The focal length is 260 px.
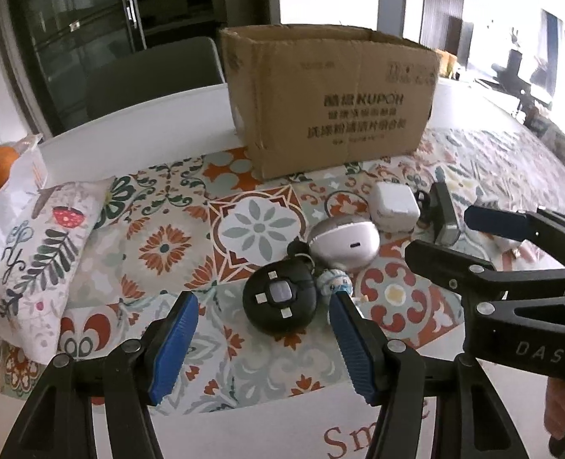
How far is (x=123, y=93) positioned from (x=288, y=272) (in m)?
0.617

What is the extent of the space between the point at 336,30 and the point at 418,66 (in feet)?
0.475

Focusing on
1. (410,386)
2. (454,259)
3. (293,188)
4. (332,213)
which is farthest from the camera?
(293,188)

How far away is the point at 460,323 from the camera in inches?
6.92

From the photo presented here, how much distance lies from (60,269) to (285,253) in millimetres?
211

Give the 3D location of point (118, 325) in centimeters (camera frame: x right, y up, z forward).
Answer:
(-13.7, -8.1, 17.6)

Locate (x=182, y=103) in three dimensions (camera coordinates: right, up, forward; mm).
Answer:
(-195, 251, 444)

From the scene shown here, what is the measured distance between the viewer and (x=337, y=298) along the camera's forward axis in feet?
0.362

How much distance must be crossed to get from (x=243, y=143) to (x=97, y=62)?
4.618 feet

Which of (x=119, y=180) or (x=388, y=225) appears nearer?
(x=388, y=225)

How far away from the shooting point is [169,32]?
6.895 feet

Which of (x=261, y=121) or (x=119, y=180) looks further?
(x=119, y=180)

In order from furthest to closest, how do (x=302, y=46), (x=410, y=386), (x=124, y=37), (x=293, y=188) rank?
(x=124, y=37)
(x=293, y=188)
(x=302, y=46)
(x=410, y=386)

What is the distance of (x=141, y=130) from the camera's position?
383 millimetres

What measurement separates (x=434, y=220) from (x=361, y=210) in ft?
0.263

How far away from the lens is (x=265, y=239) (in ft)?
0.767

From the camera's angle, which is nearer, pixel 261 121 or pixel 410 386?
pixel 410 386

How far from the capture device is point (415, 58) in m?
0.205

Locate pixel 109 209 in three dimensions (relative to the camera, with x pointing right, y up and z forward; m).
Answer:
(-0.207, 0.024, 0.261)

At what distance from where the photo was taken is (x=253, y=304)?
0.170m

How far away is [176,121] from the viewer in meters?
0.396

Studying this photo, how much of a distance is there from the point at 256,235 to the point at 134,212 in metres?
0.145

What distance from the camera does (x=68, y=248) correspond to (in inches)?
7.29
